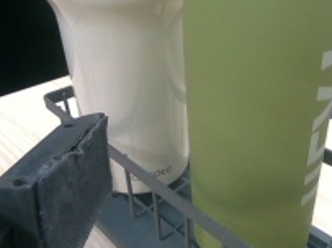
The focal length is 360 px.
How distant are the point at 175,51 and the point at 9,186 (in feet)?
0.536

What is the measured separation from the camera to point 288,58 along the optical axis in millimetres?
126

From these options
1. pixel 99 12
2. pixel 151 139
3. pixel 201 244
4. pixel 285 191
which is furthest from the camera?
pixel 151 139

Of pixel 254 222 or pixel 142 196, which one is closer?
pixel 254 222

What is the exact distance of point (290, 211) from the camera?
0.167 meters

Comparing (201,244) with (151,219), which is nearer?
(201,244)

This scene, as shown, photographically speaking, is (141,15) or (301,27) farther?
(141,15)

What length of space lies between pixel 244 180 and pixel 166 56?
94 mm

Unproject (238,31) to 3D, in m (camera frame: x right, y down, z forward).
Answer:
(0.026, -0.034, 0.126)

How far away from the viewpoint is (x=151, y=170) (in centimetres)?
25.7

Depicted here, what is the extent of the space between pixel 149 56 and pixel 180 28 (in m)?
0.025

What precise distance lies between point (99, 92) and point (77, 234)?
14.8cm

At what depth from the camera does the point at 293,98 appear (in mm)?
135

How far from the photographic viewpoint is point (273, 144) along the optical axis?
14.5 centimetres

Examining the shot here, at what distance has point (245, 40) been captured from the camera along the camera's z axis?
0.126 meters

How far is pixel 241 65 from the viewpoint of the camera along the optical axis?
13.1 cm

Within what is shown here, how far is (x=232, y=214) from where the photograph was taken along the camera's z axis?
0.171 metres

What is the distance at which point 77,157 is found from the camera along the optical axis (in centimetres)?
8.2

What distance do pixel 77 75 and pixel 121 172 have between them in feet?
0.240

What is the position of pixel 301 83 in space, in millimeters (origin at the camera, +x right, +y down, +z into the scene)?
(53, -16, 133)

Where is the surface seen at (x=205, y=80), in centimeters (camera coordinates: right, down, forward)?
(1.6, -1.8, 14.5)

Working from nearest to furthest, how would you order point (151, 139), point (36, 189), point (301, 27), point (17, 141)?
point (36, 189)
point (301, 27)
point (151, 139)
point (17, 141)

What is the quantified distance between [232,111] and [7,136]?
0.349 meters
